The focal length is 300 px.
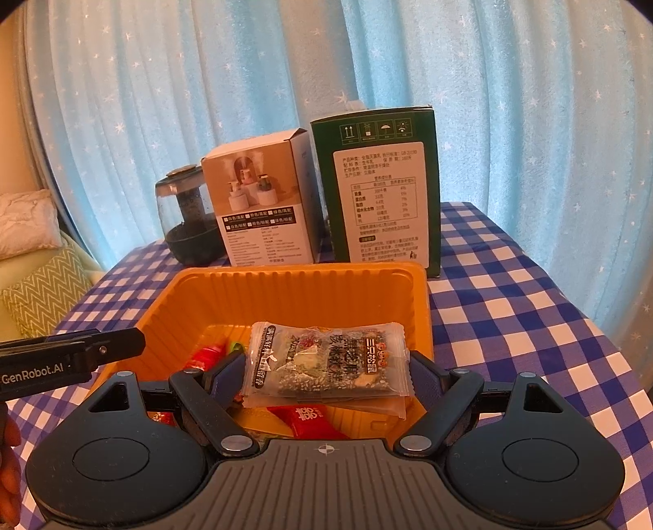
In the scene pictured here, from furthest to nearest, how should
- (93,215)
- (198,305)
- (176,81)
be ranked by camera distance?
(93,215) → (176,81) → (198,305)

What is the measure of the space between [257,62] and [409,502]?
0.783 meters

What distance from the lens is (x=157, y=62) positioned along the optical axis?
55.9 centimetres

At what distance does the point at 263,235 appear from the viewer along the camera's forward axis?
42.5cm

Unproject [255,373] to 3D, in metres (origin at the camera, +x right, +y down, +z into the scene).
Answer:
(-0.030, 0.039, 0.124)

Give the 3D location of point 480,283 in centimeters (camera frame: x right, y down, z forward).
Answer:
(18.4, 0.2, 33.3)

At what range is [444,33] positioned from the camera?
1.248ft

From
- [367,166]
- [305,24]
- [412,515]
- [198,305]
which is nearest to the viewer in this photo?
[412,515]

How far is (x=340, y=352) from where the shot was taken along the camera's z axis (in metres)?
0.130

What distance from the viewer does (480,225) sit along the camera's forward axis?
45.9 cm

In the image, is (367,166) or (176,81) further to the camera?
(176,81)

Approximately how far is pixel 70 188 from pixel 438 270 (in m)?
1.407

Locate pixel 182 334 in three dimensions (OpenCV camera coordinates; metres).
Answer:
(-0.157, 0.058, 0.306)

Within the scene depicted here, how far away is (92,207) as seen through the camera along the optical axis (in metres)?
0.951

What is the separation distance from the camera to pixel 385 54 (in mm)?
498

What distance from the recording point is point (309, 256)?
0.435 meters

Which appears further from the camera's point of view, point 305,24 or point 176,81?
point 176,81

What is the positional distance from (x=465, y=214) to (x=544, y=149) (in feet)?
0.815

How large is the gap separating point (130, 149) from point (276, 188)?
70.8 centimetres

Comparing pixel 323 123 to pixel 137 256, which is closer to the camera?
pixel 323 123

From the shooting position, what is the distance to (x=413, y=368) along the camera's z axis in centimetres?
11.9

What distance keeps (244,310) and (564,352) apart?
0.338 metres

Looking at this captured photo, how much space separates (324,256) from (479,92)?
16.50 inches
